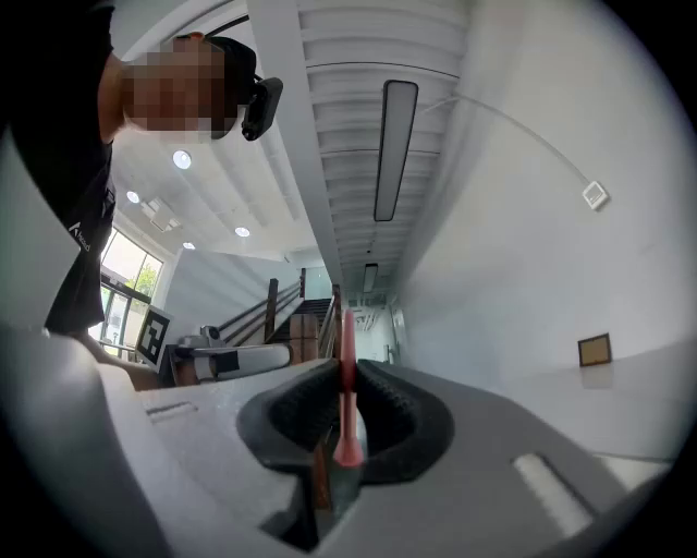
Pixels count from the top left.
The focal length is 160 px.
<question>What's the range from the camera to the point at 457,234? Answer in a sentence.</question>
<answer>From the viewpoint of this photo, the point at 457,234 is 4.4 feet away.</answer>
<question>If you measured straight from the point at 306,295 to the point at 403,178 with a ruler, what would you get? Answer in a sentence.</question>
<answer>Between the point at 306,295 and the point at 403,178, the distance is 16.6 feet.</answer>
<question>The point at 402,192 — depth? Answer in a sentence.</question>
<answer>The range from the camera to the point at 402,192 is 6.0 feet.</answer>
